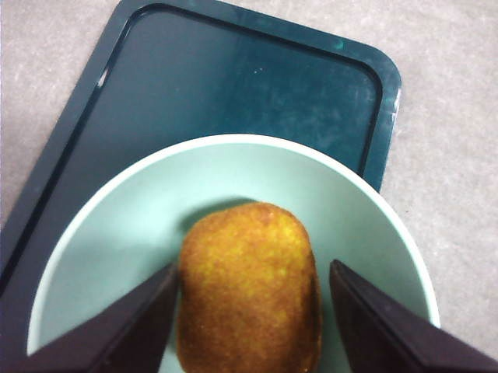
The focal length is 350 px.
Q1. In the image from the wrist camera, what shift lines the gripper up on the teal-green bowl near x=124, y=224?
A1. Centering the claw on the teal-green bowl means moving it 4.7 cm left and 1.4 cm up.

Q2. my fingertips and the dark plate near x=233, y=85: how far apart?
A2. Straight-line range from the fingertips to the dark plate: 11.2 cm.

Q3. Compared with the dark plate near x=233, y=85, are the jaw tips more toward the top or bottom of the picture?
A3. The jaw tips are closer to the bottom edge than the dark plate near x=233, y=85.

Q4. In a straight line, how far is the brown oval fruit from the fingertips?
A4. Distance from the claw tips to the brown oval fruit is estimated at 0.9 cm.

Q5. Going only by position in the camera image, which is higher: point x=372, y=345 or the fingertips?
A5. In the camera image, the fingertips appear higher than point x=372, y=345.

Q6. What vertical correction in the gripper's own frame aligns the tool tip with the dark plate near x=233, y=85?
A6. In the gripper frame, the vertical correction needed to align with the dark plate near x=233, y=85 is 5.5 cm up.

